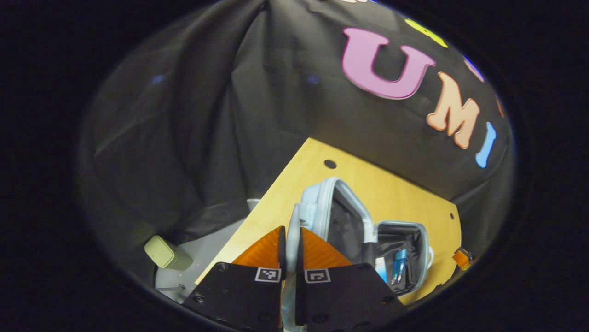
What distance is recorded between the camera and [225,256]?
0.814 ft

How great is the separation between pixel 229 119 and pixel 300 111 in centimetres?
33.0

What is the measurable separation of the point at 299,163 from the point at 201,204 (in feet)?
2.055

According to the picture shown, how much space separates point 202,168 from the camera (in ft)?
2.015

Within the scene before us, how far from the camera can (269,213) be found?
36.9 centimetres

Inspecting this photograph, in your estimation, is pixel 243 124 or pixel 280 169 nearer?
pixel 243 124

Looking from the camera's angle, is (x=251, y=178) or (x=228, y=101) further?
(x=251, y=178)

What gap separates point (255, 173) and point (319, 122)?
555 mm

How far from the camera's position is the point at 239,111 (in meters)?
0.628

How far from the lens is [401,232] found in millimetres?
326

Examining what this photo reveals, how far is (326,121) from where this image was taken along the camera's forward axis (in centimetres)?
58.0

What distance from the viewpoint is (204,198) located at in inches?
27.90

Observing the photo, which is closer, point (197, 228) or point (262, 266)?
point (262, 266)

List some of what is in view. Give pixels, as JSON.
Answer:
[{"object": "pale green box", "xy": [165, 252]}]

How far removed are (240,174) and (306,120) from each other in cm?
55.2

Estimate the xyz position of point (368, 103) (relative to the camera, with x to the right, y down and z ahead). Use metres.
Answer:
(0.278, -0.274, 0.451)

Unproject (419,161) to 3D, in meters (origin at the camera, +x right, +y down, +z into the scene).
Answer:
(0.595, -0.034, 0.511)

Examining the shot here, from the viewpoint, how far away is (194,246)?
72.0 cm
